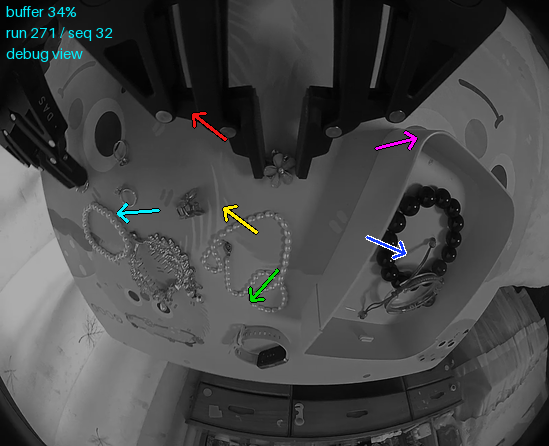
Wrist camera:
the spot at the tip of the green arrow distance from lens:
18.6 centimetres.
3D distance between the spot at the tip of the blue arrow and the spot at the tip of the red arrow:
17.3 centimetres.
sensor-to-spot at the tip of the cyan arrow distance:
15.9 centimetres.
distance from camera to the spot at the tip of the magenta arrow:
8.3 centimetres.
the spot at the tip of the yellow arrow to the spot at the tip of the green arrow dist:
8.9 centimetres.
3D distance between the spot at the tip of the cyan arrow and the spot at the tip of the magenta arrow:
23.4 centimetres.
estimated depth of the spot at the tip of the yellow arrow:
15.0 centimetres.
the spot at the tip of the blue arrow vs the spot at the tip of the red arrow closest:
The spot at the tip of the red arrow.
